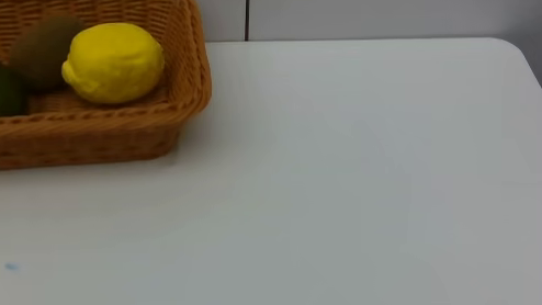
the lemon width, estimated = 84 mm
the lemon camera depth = 540 mm
